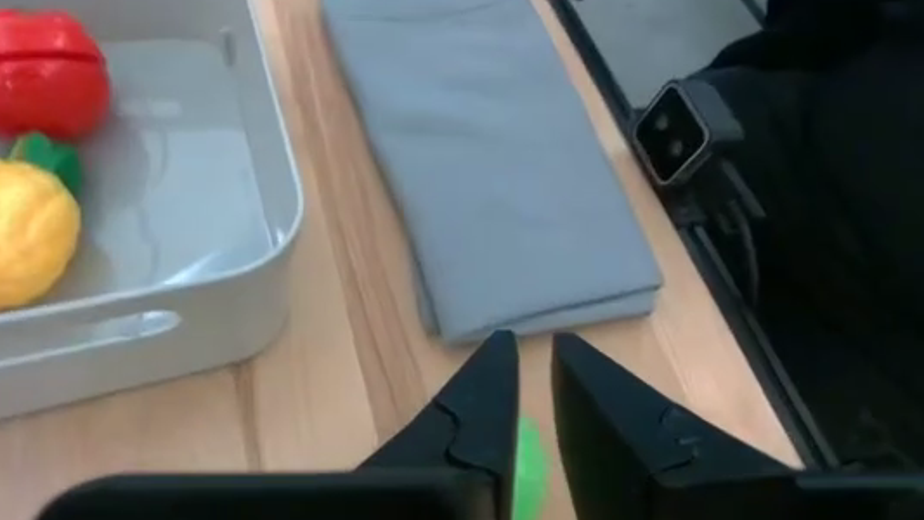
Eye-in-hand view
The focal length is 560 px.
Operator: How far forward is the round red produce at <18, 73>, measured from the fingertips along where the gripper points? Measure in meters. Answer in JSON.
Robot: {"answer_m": 0.122}
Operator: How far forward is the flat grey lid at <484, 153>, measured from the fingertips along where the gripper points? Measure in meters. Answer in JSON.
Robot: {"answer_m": 0.195}
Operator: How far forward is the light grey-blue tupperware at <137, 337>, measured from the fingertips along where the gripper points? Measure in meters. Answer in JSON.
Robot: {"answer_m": 0.050}
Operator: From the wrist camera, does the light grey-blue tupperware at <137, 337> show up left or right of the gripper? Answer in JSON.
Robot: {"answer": "left"}
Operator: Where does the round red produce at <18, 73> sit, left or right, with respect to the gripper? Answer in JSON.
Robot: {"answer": "left"}
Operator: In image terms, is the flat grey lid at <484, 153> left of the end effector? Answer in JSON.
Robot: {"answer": true}
